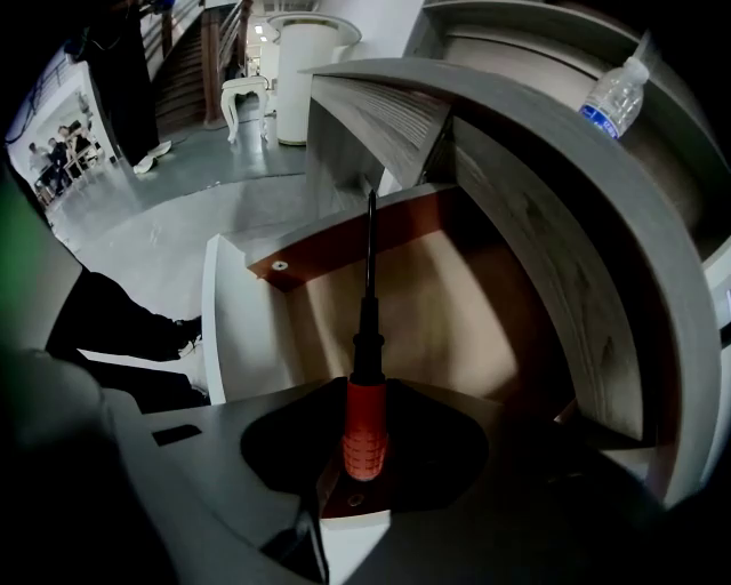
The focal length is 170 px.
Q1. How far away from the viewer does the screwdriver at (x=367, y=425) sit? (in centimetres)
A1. 8.6

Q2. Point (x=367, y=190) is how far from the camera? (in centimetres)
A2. 61.0

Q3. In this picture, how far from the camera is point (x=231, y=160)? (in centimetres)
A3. 59.1

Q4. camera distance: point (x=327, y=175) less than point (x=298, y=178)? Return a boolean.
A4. true

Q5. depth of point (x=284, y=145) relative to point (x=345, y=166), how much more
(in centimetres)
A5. 19.0

